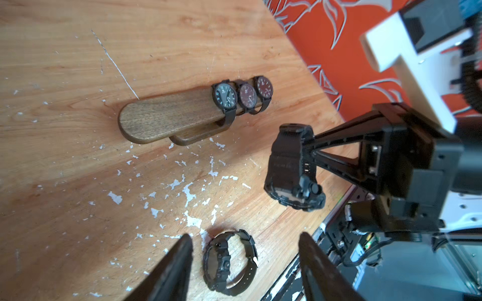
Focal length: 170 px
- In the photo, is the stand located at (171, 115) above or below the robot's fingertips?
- Above.
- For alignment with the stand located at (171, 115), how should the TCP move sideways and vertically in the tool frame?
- Left 0.096 m; up 0.020 m.
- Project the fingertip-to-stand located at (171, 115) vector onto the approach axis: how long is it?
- 0.154 m.
